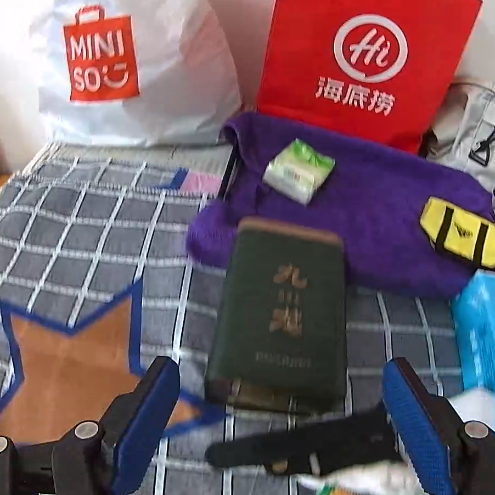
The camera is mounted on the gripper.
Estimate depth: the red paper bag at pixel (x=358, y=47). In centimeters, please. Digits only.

31

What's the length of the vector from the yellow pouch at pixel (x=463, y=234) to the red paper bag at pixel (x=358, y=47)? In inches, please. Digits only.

10

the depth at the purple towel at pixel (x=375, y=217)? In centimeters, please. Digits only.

36

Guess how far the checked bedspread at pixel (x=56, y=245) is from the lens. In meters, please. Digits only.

0.26

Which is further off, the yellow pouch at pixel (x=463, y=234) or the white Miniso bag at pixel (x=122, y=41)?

yellow pouch

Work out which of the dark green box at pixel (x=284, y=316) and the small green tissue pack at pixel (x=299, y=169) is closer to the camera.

dark green box

